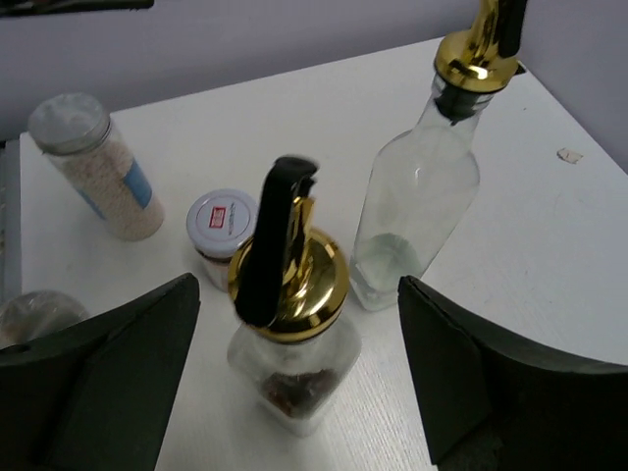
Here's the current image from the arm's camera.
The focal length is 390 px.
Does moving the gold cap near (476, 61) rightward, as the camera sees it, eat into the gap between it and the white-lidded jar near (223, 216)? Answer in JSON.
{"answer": "no"}
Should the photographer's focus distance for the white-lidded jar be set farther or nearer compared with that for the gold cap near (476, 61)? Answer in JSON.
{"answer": "farther"}
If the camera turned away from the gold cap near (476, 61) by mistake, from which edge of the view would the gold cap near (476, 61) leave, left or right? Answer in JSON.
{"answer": "right"}
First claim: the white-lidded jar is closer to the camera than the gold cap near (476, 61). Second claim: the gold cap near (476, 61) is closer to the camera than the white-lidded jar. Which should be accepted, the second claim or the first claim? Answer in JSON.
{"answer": "the second claim"}
